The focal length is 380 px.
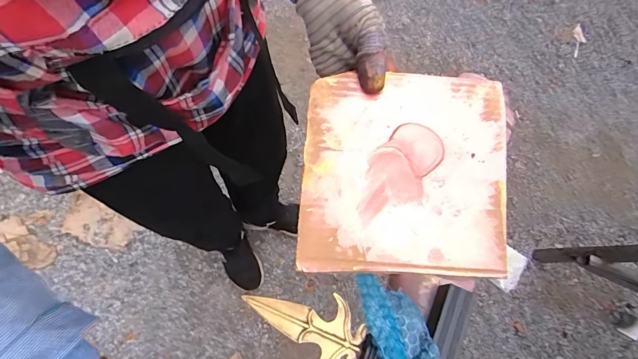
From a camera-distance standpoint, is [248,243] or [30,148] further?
[248,243]

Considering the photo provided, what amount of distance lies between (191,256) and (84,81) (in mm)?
861

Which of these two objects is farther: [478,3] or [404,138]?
[478,3]

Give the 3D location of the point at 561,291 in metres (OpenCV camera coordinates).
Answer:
(0.676, 0.312, 1.048)

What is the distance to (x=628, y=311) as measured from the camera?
101.1cm

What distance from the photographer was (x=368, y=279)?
1.305 feet

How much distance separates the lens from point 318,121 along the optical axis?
0.334m

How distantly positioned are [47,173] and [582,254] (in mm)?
1084

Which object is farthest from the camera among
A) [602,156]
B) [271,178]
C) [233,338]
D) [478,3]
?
[478,3]

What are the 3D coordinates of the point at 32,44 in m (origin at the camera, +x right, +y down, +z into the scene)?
(-0.133, -0.062, 0.174)

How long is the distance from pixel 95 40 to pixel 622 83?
1.635m

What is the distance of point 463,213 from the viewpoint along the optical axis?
326mm

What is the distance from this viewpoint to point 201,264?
1047 mm

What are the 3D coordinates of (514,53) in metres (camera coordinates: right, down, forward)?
(0.695, -0.449, 1.335)

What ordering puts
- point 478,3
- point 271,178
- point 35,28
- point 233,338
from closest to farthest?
point 35,28 < point 271,178 < point 233,338 < point 478,3

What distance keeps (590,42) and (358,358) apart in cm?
154.4

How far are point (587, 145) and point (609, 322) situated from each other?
0.542 metres

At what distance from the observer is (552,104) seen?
1.243 meters

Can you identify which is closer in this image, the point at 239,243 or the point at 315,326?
the point at 315,326

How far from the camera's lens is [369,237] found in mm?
319

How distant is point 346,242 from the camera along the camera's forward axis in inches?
12.50

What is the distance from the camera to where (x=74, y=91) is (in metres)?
0.288

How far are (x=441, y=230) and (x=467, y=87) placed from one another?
135 mm
